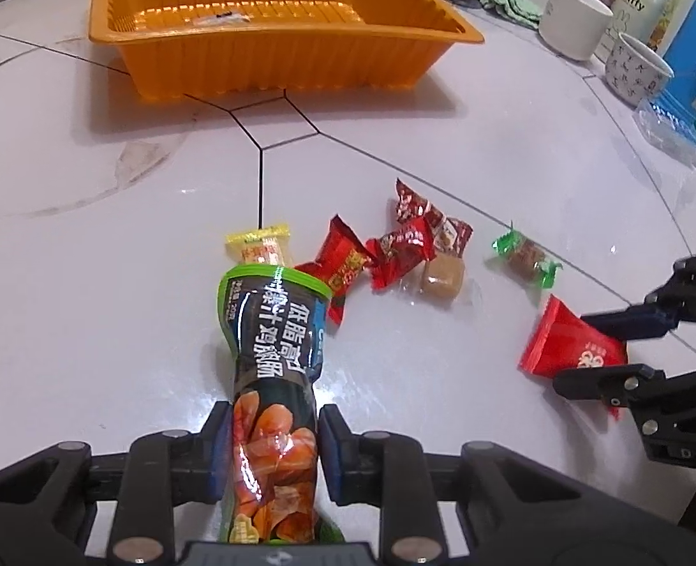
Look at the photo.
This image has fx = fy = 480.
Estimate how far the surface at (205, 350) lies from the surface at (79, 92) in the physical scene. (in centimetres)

22.7 centimetres.

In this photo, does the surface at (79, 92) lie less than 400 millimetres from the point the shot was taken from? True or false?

True.

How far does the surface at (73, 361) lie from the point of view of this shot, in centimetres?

18.6 centimetres.

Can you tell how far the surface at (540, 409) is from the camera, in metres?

0.232 metres.

